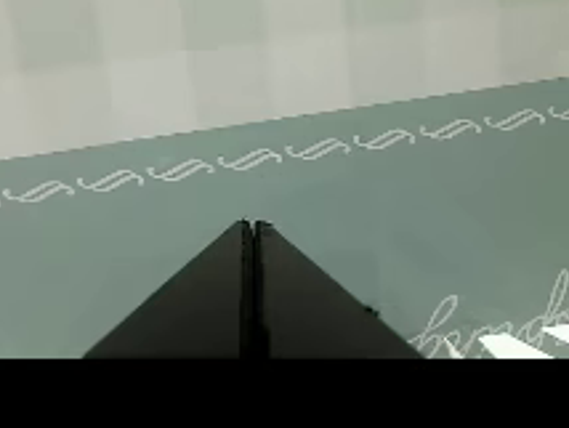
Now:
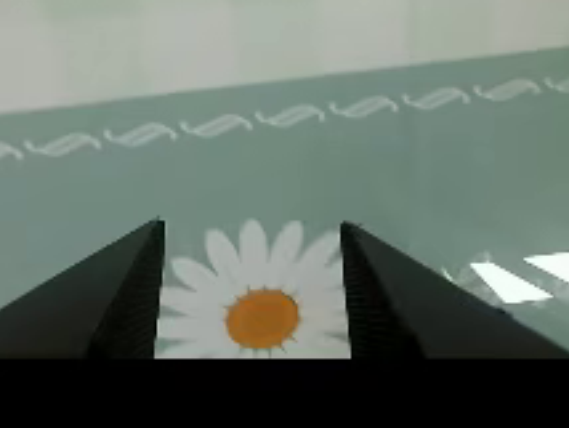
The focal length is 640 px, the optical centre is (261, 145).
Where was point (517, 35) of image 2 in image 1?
[454, 79]
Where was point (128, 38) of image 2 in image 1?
[98, 91]
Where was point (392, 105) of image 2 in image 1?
[344, 146]
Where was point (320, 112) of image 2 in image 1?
[278, 155]
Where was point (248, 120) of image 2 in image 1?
[211, 165]
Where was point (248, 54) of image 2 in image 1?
[208, 103]
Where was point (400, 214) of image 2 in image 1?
[360, 250]
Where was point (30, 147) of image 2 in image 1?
[7, 195]
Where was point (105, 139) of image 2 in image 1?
[78, 186]
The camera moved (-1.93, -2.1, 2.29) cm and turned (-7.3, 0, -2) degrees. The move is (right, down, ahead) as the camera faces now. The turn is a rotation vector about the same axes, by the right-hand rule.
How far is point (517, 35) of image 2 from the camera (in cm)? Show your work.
Match in image 1: (454, 79)
Lens distortion: small
Without the rotation = (454, 79) rotated by (7.3, 0, 2) degrees = (462, 2)
Disparity in x = 462 − 517 = -55 px
Pixels from centre = 462 − 261 = 201 px
Depth = (focal length × move right − pixels from centre × move ahead) ÷ disparity = (640 × (-1.93) − 201 × 2.29) ÷ (-55) = (-1235.2 − 460.29) ÷ (-55) = -1695.49 ÷ (-55) = 30.8 cm
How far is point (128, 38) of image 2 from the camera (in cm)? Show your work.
Match in image 1: (98, 91)
Lens distortion: small
Without the rotation = (98, 91) rotated by (7.3, 0, 2) degrees = (98, 2)
Disparity in y = 2 − 38 = -36 px
Pixels from centre = 2 − 145 = -143 px
Depth = (focal length × move down − pixels from centre × move ahead) ÷ disparity = (640 × (-2.1) − (-143) × 2.29) ÷ (-36) = (-1344 − (-327.47)) ÷ (-36) = -1016.53 ÷ (-36) = 28.2 cm
